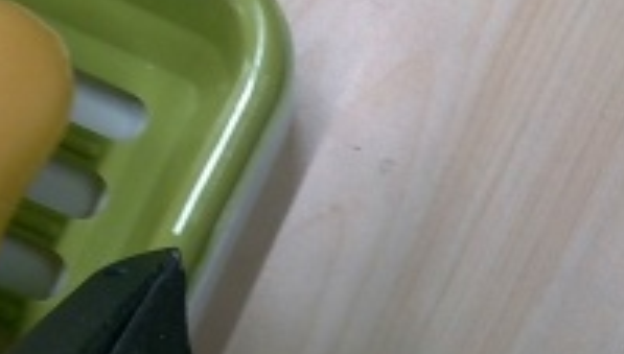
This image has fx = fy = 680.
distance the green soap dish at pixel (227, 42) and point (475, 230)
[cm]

6.5 centimetres

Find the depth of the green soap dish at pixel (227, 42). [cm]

13.0 centimetres

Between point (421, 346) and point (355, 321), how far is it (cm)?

1.5 centimetres

